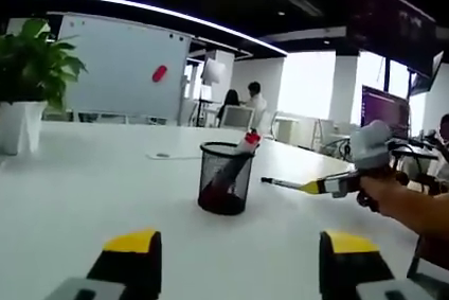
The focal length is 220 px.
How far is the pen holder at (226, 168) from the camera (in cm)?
33.7
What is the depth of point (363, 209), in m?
0.395
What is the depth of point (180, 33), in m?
1.384
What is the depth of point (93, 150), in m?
0.546
